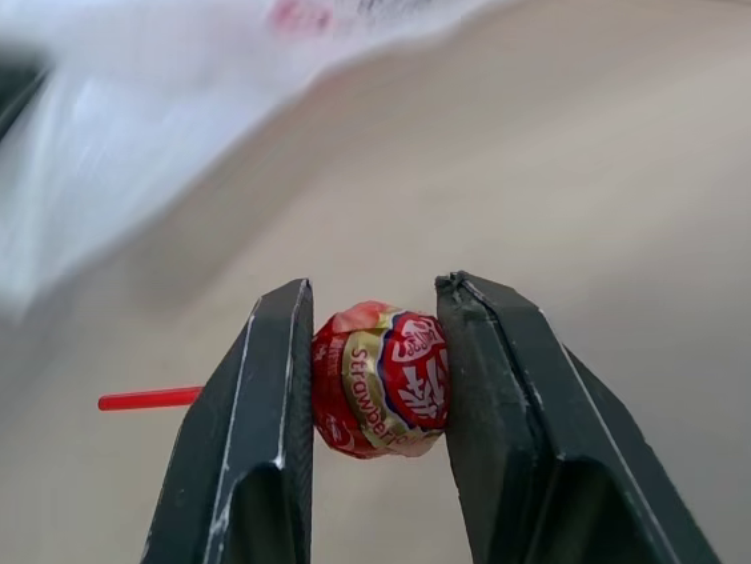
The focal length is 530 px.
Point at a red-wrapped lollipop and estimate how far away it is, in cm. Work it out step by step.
Location: (380, 382)
Edges: (380, 303), (380, 455)
Apparent size = 455 − 303 = 152 px
Real size ≈ 2.4 cm
Distance = focal length × real size ÷ apparent size = 530 × 2.4 ÷ 152 = 8.4 cm
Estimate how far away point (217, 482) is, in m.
0.06
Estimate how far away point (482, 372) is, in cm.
6.7
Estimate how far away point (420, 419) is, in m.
0.08
